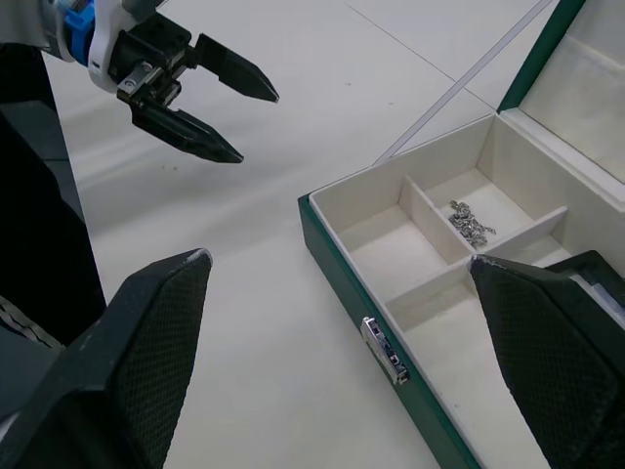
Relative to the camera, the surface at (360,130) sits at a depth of 37 cm.
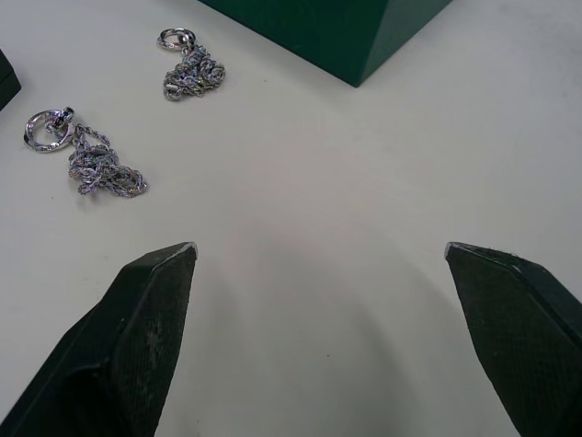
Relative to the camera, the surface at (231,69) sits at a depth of 20 cm.
